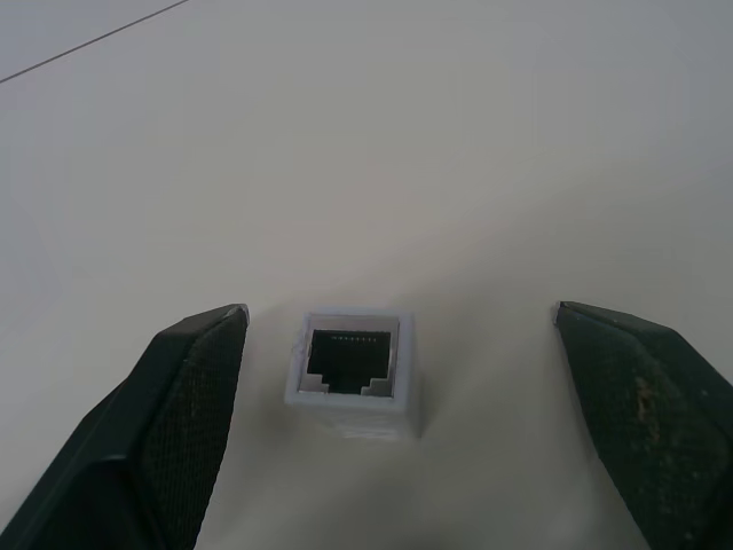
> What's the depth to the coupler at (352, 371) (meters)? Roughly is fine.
Approximately 0.08 meters.
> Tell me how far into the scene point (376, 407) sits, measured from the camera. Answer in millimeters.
Approximately 77 millimeters.
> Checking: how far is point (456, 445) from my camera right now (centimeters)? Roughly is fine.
Approximately 9 centimeters.
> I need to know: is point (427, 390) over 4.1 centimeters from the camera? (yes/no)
Yes.
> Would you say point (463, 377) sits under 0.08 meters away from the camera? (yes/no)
No.
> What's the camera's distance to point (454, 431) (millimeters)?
Approximately 94 millimeters.
